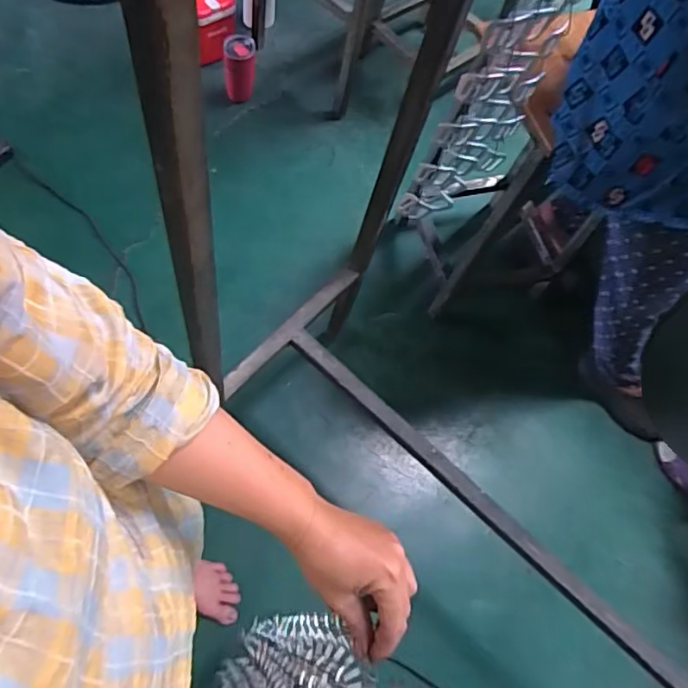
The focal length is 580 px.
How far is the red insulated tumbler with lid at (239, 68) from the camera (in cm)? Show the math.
Opposite edges: (240, 34), (236, 104)
Actual size ≈ 20.2 cm
Size in the image = √((240 - 236)² + (104 - 34)²) = 70 px
Distance = focal length · actual size / size in the image = 580 · 20.2 / 70 = 167.4 cm
